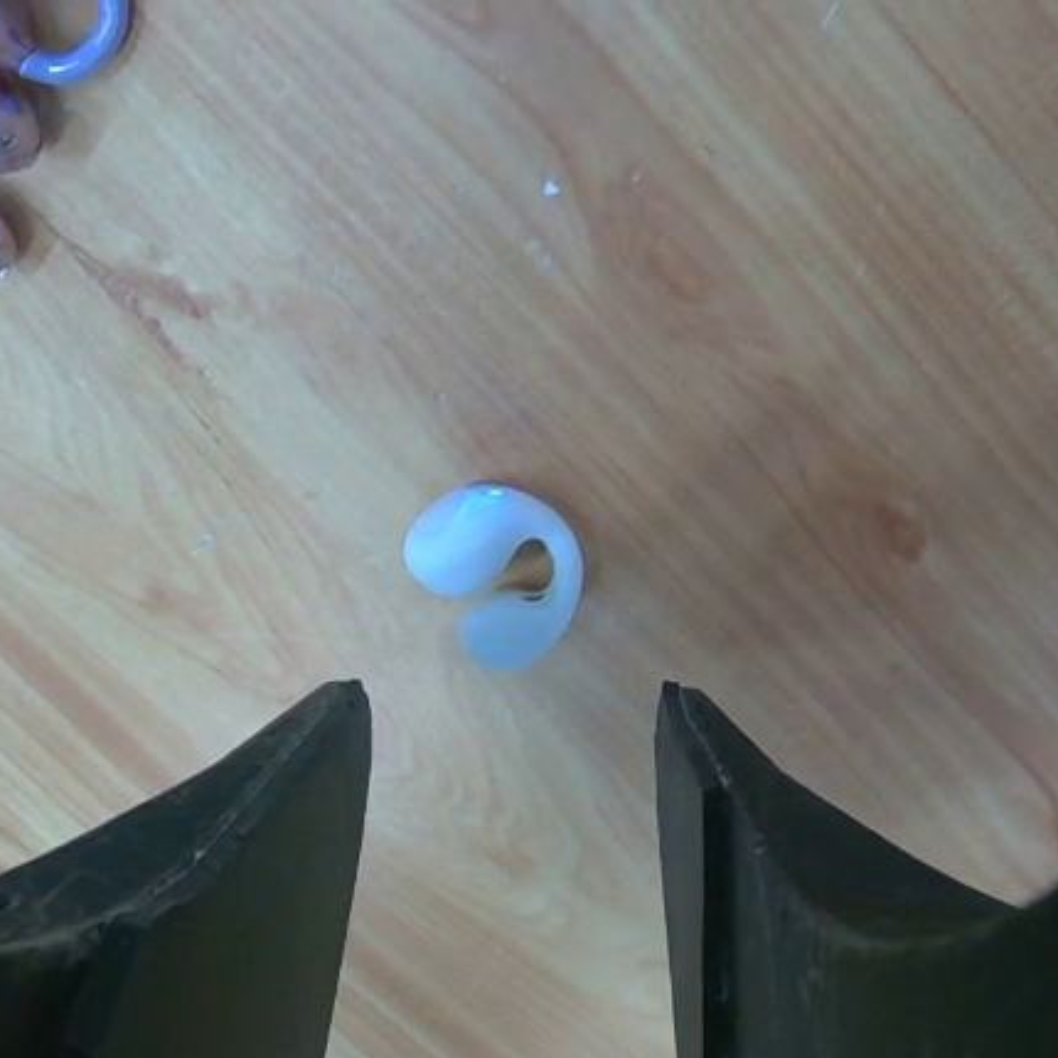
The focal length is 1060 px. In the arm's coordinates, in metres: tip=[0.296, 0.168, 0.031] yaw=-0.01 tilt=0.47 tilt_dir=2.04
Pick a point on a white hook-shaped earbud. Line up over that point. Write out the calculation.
White hook-shaped earbud: pixel (488, 517)
Going straight down, the gripper lands at: (517, 673)
Gap right in the picture ≈ -0.003 m
Gap up in the picture ≈ 0.025 m
Picture right, in the arm's axes = (cos(yaw), sin(yaw)) = (cos(-0.01), sin(-0.01)) = (1.000, -0.010)
Picture up, in the arm's axes = (-sin(yaw), cos(yaw)) = (0.010, 1.000)
Move = gap right * picture right + gap up * picture up = -0.003 * (1.000, -0.010) + 0.025 * (0.010, 1.000) = (-0.003, 0.025) m
Target = tip + move = (0.296, 0.168) + (-0.003, 0.025) = (0.293, 0.193) m
Distance to move = sqrt((-0.003)^2 + 0.025^2) = 0.025 m
Lined up before moving (within 0.02 m)? 0.025 >= 0.02, so no
